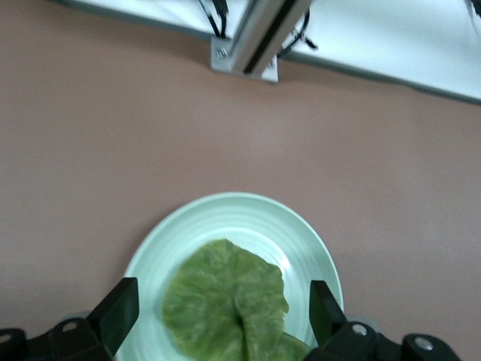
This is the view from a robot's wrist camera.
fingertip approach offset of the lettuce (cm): 8.1
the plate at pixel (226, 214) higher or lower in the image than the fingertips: higher
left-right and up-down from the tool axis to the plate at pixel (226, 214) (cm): left: 0.5, up: 2.4
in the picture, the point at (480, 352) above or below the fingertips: below
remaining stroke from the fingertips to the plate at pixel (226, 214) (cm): 10.9
